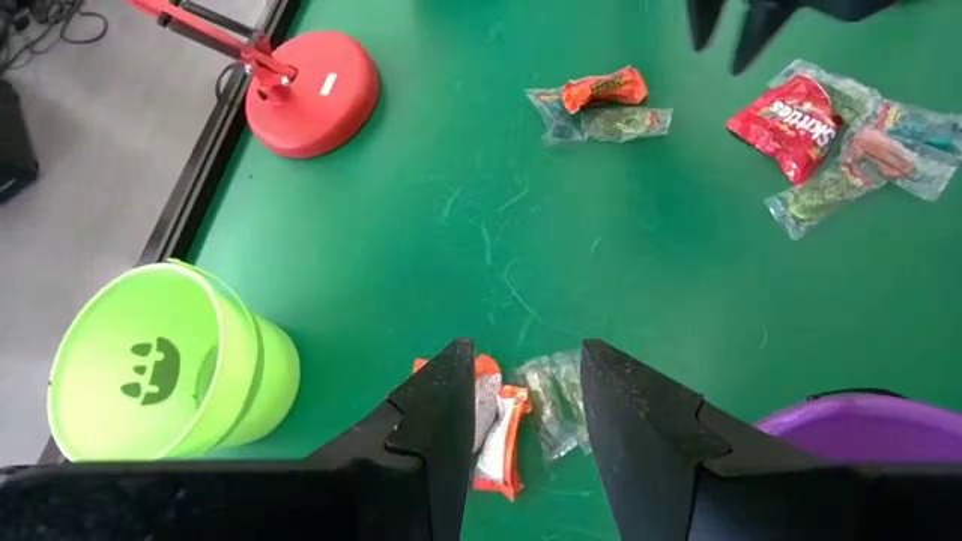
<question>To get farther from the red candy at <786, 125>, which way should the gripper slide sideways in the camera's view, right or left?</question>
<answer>left</answer>
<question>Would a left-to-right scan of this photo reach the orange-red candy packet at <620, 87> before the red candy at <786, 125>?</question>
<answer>yes</answer>
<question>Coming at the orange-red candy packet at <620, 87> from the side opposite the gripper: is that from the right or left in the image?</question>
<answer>right</answer>
